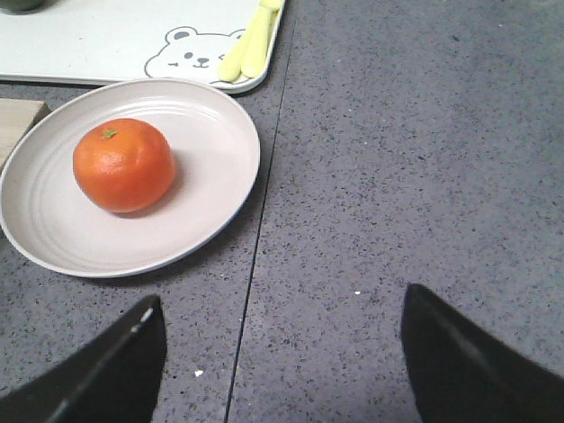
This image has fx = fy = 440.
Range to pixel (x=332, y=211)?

about 13.3 inches

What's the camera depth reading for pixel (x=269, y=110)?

about 16.2 inches

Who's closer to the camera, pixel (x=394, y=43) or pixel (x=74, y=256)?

pixel (x=74, y=256)

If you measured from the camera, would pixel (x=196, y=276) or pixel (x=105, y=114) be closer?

pixel (x=196, y=276)

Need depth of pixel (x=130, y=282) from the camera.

about 12.4 inches

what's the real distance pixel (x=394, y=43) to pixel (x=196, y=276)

about 12.6 inches

